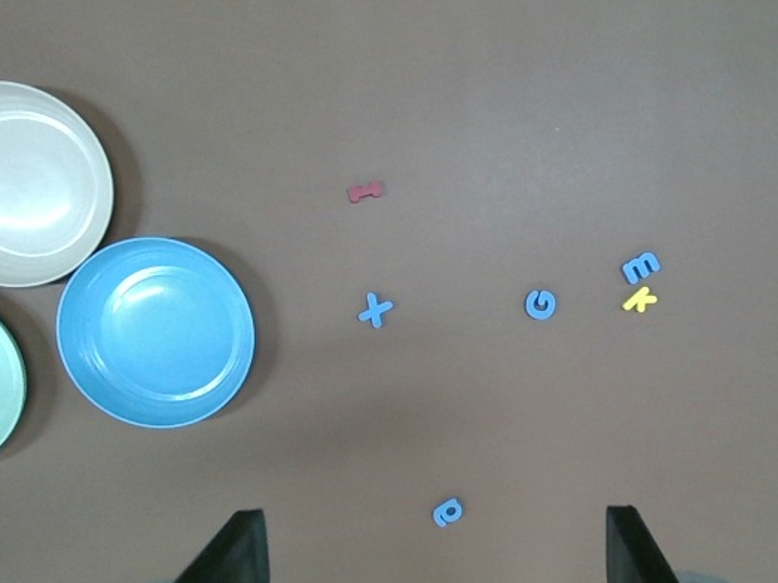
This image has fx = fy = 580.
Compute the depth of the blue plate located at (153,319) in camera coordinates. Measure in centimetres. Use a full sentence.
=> In camera coordinates, the blue plate located at (153,319) has a depth of 59.9 cm.
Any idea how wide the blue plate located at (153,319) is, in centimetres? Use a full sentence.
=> In reality, the blue plate located at (153,319) is 19.3 cm wide.
